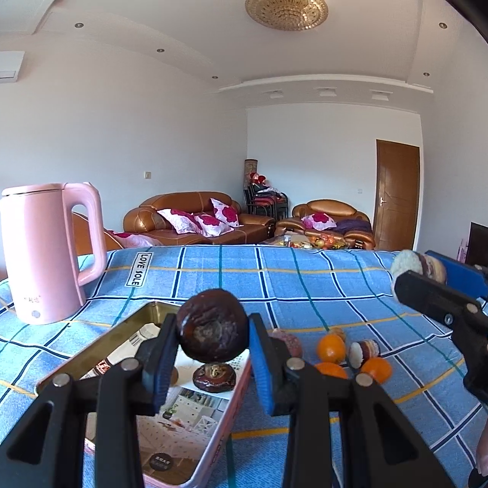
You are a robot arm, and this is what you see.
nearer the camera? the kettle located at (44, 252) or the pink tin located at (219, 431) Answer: the pink tin
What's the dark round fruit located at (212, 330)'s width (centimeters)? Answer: 3 centimeters
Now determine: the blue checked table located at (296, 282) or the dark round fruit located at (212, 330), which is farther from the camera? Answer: the blue checked table
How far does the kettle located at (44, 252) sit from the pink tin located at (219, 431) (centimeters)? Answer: 33 centimeters
